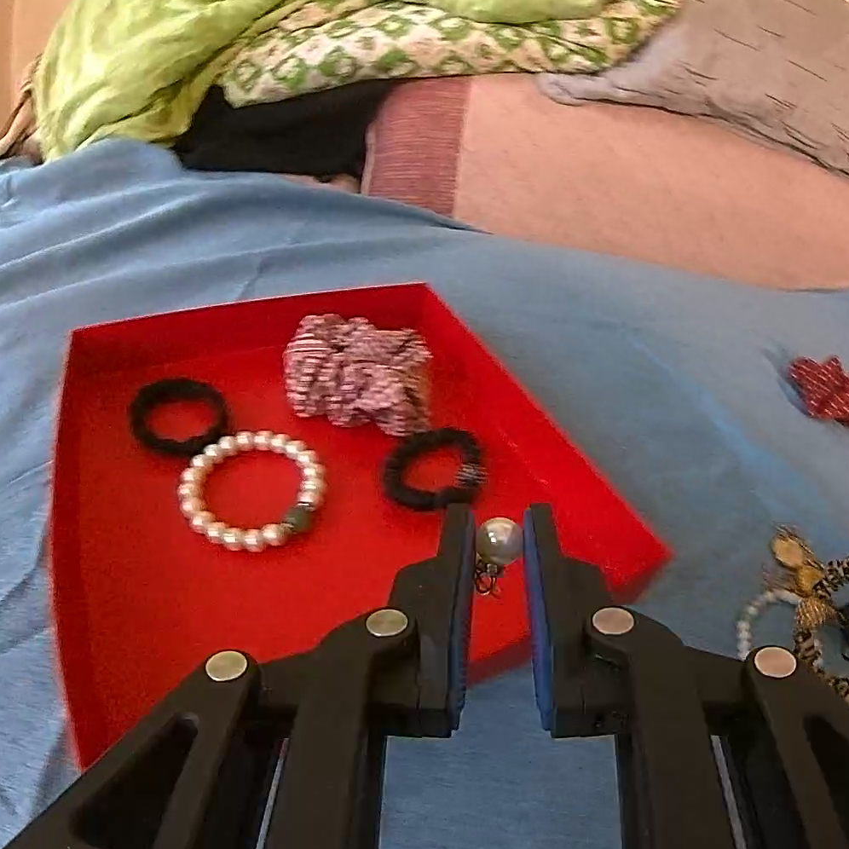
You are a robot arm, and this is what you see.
Rebuilding this photo as paper cutout layers, should the pearl earring be placed behind the checked scrunchie?
(a) yes (b) no
b
Suppose wrapping paper unrolled sideways across the frame reached the checked scrunchie first and the pearl earring second. Which edge, left or right, did it start at?
(a) right (b) left
b
If motion from the pearl earring's position to the checked scrunchie's position continued one more equal step, would it end up to the left or right of the checked scrunchie?
(a) right (b) left
b
Scanning the photo from top to bottom, do you reach the checked scrunchie before the pearl earring?
(a) yes (b) no
a
